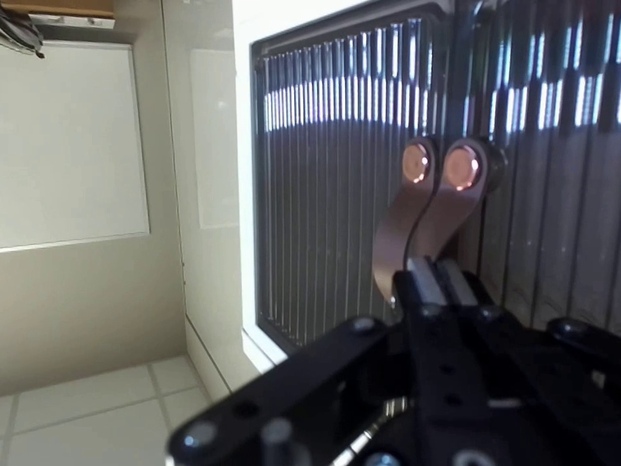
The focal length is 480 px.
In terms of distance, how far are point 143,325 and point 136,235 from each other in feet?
1.765

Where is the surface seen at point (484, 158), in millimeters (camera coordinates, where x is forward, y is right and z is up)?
(160, 59, 26)

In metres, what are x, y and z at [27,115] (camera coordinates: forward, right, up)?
(2.338, -1.319, 0.552)

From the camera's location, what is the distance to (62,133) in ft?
7.885

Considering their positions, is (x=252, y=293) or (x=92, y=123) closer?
(x=252, y=293)

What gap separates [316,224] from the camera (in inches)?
10.68

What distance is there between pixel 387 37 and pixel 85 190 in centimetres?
258.4

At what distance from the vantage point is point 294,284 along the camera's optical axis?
0.309 meters

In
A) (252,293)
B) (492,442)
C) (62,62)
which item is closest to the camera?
(492,442)

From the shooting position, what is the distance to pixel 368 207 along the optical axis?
22.8cm

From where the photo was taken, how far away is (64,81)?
2.350 metres

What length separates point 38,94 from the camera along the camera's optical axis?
2.330 metres

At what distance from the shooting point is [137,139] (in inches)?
99.45

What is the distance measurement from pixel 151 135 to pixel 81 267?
2.579 feet

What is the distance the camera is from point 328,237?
0.263 meters

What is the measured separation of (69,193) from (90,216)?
148mm

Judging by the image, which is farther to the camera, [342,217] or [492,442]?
[342,217]

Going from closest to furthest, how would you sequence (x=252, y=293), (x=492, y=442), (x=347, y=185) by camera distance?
1. (x=492, y=442)
2. (x=347, y=185)
3. (x=252, y=293)

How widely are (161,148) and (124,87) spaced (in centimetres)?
33.5

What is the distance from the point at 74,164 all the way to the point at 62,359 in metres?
1.071

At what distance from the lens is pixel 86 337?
2.716 meters

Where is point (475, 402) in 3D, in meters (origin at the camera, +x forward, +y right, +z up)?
(0.086, 0.030, -0.031)

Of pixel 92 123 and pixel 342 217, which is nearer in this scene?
pixel 342 217
